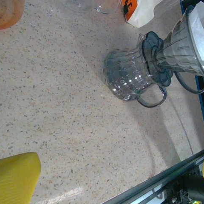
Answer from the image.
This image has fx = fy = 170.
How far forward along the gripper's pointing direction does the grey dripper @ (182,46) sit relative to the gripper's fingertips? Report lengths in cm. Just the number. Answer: 15.7
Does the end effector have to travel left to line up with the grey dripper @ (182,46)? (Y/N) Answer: N
